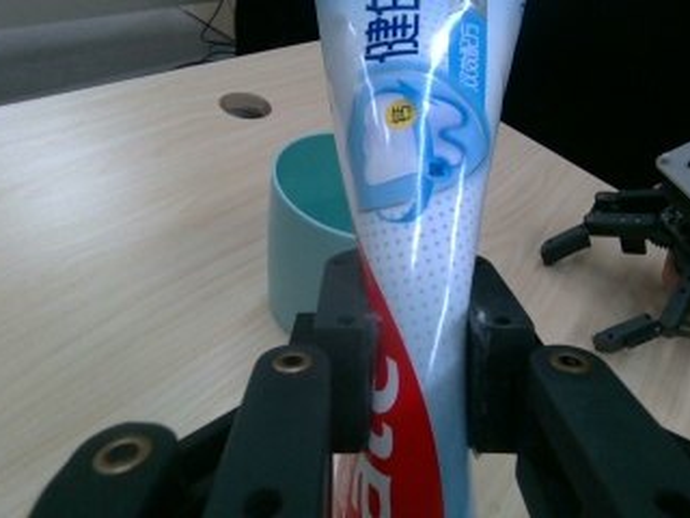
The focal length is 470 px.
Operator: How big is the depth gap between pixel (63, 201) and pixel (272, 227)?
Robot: 0.087 m.
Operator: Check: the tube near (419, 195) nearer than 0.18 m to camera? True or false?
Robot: True.
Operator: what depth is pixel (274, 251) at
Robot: 0.247 m.
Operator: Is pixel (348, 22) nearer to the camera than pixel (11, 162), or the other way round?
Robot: Pixel (348, 22).
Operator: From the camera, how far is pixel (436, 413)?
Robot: 0.081 m.
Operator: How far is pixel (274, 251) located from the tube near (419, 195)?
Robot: 0.171 m.
